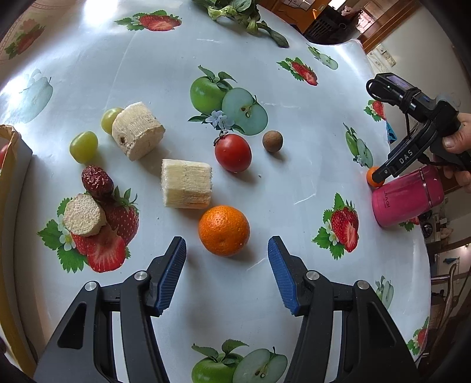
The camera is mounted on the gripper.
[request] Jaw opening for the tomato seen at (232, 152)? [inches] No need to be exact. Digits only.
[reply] 1
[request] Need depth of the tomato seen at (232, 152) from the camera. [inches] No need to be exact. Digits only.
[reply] 6
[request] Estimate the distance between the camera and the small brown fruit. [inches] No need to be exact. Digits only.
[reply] 7
